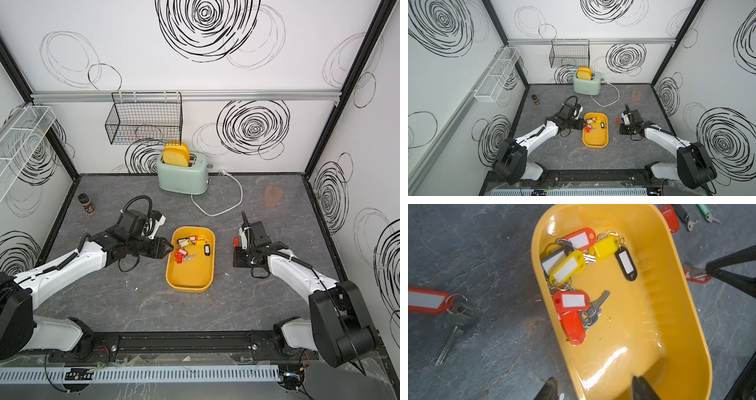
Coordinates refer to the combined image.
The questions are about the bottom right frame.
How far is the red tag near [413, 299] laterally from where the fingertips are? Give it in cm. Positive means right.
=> -15.3
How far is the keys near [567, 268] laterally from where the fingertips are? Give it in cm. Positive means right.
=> -3.1
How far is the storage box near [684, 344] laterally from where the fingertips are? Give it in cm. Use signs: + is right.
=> 11.9
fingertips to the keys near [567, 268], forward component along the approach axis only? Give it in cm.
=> 12.0
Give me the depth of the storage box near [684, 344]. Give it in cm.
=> 23.1
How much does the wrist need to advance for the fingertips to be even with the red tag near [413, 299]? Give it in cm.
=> 6.2
